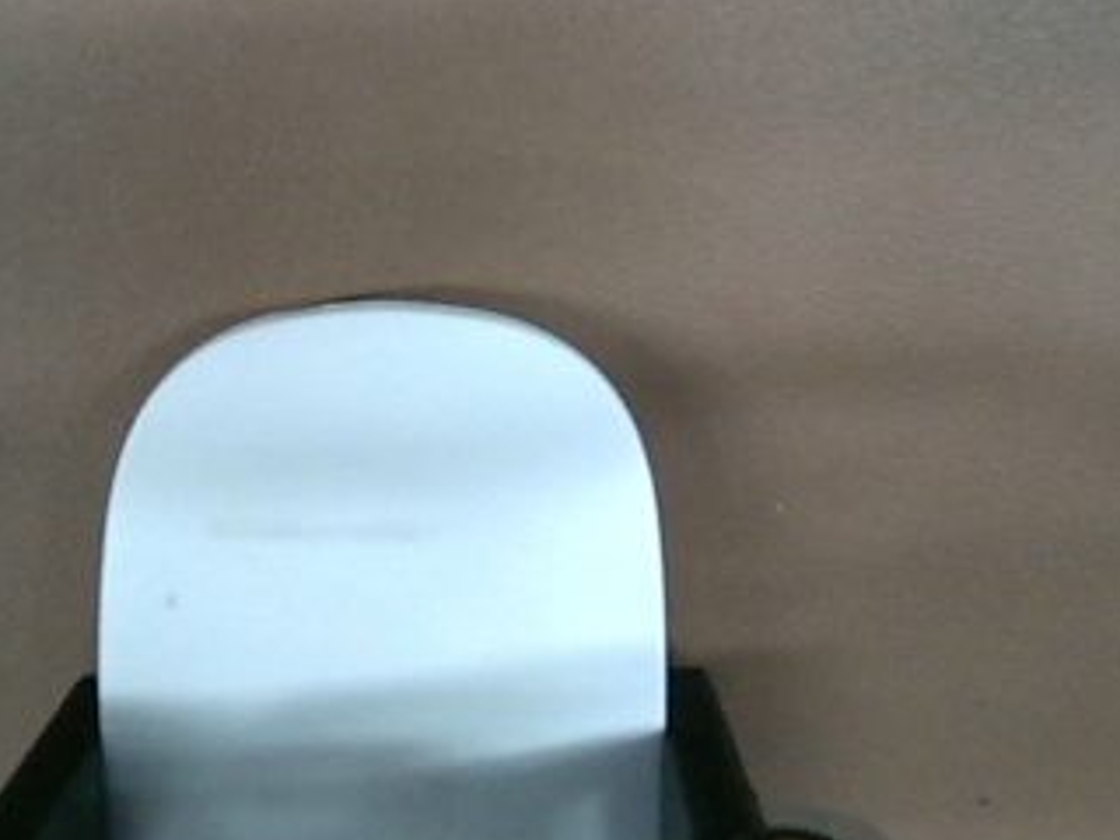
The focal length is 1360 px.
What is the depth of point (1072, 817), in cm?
15.9
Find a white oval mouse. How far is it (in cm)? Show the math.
Pixel: (379, 617)
Edges: (99, 673), (663, 673)
Apparent span = 663 - 99 = 564 px
Actual span ~ 6.0 cm
Depth = focal length * actual span / apparent span = 1360 * 6.0 / 564 = 14.5 cm
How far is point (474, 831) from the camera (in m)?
0.146
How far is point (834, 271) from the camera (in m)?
0.144
